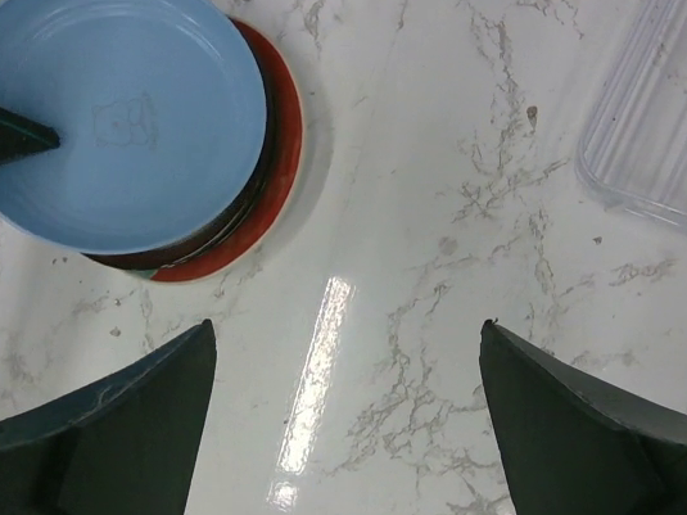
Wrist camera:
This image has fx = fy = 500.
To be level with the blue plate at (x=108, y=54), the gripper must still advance 26.7 cm.
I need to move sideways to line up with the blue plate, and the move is 17.2 cm to the left.
